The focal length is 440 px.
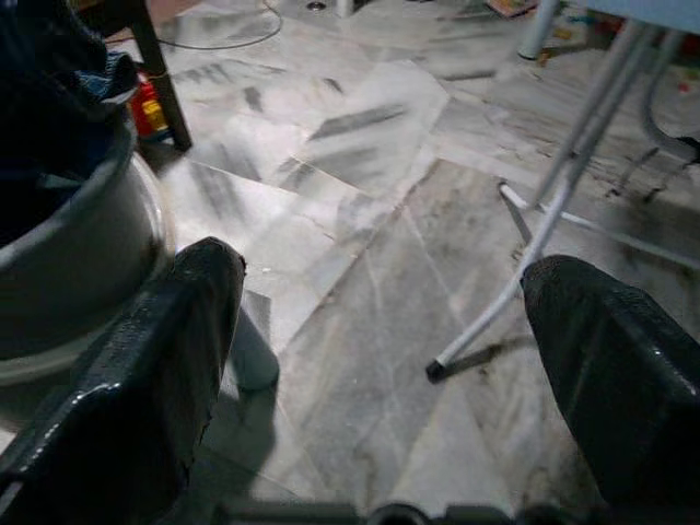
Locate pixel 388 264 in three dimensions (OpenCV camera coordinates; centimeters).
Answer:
(8.8, 1.3, 101.2)

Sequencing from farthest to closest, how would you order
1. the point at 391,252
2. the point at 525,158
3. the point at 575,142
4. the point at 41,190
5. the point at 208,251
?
the point at 525,158, the point at 391,252, the point at 575,142, the point at 41,190, the point at 208,251

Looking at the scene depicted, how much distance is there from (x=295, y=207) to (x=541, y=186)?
1.870 ft

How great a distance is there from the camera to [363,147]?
1.270 m

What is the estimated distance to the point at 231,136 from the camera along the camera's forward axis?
129.0 cm

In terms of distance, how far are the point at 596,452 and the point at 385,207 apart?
1.058 m

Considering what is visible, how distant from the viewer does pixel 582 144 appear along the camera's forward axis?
0.714 m

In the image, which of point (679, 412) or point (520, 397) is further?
point (520, 397)

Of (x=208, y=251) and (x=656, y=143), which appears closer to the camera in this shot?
(x=208, y=251)

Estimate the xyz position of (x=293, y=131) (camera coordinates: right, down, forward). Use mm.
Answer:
(-167, -375, 1310)

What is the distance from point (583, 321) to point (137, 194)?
414mm

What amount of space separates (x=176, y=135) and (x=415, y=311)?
2.659 ft

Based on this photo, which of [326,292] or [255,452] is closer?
[255,452]

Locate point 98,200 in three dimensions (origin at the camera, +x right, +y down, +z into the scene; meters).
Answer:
(-0.192, -0.044, 0.338)

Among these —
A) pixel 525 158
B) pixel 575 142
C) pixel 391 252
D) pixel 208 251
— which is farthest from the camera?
pixel 525 158

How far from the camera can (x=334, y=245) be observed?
1.042m

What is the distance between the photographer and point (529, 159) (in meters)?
1.260

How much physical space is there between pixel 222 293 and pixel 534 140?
1401 mm

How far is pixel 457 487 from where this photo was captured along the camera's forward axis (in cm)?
73.9

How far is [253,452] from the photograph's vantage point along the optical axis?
76.6cm

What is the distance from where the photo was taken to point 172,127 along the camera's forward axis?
47.34 inches

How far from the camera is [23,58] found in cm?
29.6

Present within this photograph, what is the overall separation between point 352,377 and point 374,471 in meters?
0.170
